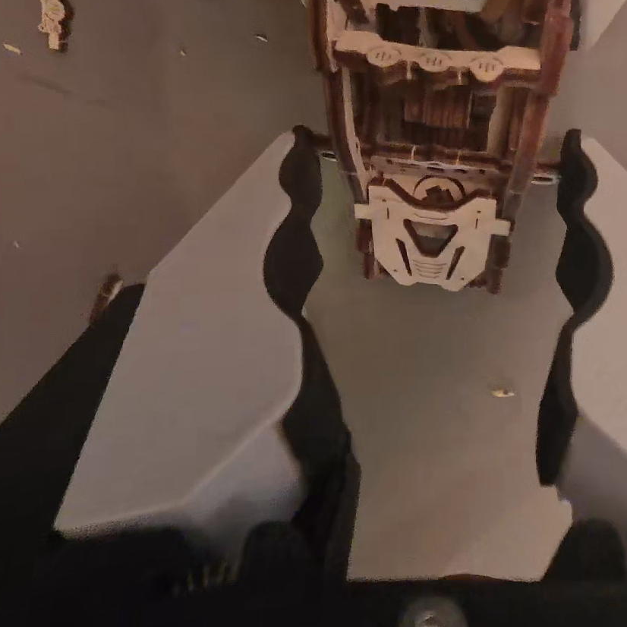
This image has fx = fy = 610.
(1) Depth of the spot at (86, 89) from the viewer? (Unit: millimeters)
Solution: 180mm
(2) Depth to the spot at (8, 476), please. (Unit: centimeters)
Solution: 7.7cm
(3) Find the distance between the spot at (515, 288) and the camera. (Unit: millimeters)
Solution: 163mm
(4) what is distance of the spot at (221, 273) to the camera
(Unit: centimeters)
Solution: 9.8cm
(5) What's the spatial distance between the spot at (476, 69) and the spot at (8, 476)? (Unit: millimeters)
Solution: 82mm
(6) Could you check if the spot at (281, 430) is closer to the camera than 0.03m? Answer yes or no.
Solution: No
